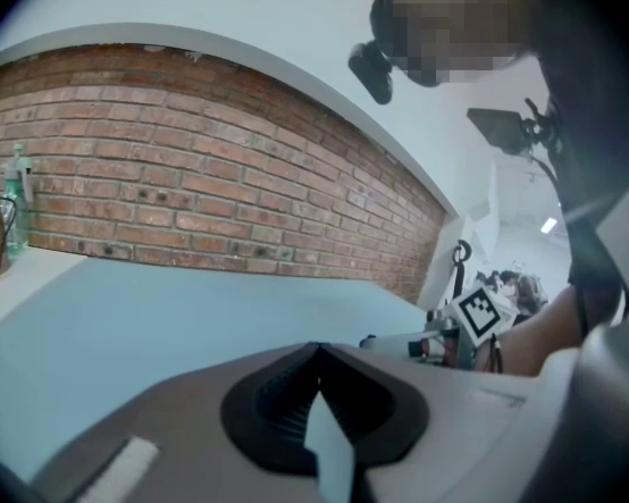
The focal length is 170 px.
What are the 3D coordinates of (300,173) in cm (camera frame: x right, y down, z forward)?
(-5.0, -27.6, 57.9)

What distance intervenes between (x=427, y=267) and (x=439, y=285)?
0.194 meters

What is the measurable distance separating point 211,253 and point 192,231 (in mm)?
91

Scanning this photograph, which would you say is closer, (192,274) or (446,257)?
(192,274)

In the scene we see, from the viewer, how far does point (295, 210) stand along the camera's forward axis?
0.609 m

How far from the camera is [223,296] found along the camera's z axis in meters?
0.402

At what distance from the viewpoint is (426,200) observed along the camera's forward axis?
3.518ft

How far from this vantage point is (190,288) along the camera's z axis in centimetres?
38.0

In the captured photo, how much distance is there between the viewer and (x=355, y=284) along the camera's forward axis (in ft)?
2.629

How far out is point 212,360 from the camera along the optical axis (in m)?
0.225

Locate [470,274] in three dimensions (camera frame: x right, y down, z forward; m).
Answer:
(2.800, 0.374, 2.446)

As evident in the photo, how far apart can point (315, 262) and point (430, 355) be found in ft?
1.846

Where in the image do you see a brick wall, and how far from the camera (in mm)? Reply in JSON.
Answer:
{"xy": [178, 193], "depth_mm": 404}

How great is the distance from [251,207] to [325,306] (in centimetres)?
39.0

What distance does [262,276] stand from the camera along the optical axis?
59.3 centimetres

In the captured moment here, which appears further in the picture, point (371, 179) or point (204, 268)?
point (371, 179)

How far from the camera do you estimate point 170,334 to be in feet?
0.768

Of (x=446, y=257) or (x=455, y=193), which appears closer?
(x=455, y=193)
